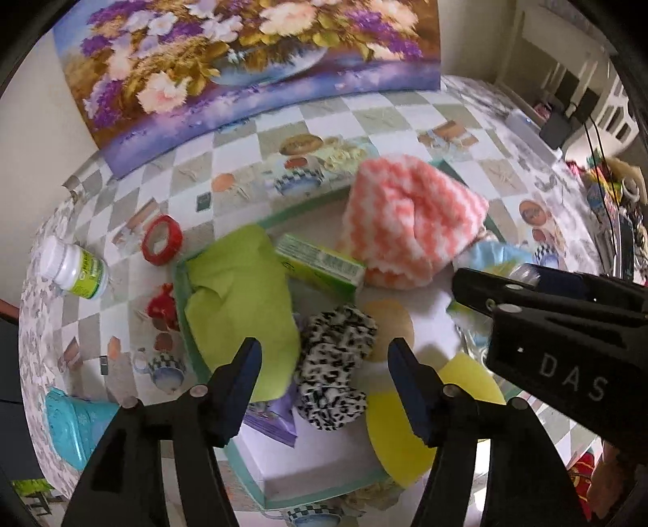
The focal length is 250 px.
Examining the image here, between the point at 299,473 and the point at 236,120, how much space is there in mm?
439

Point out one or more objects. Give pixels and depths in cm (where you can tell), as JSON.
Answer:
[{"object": "white bottle", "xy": [79, 272]}, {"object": "leopard-print scrunchie", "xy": [332, 365], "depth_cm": 15.3}, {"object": "red tape roll", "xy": [161, 245], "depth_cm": 24.6}, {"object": "green tissue box", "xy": [319, 263], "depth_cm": 16.8}, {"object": "teal box", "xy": [69, 421]}, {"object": "teal-rimmed tray", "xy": [180, 292], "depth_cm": 19.6}]

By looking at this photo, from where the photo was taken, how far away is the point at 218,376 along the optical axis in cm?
8.2

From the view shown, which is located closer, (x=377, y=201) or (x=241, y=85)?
(x=377, y=201)

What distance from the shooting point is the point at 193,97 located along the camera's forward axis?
24.9cm

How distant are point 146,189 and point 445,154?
16.30 inches

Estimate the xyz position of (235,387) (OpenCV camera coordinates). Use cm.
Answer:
(-3.1, 3.9, 7.9)

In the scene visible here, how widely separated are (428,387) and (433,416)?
12 millimetres

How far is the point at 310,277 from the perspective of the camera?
0.18m

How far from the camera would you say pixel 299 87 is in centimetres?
28.3

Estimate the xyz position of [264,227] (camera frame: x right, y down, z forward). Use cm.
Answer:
(-5.2, -4.5, 21.2)

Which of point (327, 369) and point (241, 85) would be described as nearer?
point (327, 369)

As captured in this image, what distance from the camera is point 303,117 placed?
0.29 metres

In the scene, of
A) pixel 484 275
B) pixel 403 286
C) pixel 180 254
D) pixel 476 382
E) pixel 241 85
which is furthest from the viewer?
pixel 241 85

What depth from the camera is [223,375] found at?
0.272 ft

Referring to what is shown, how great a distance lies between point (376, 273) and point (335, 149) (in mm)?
167

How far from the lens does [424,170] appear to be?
0.17m

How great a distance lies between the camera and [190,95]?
0.804 feet
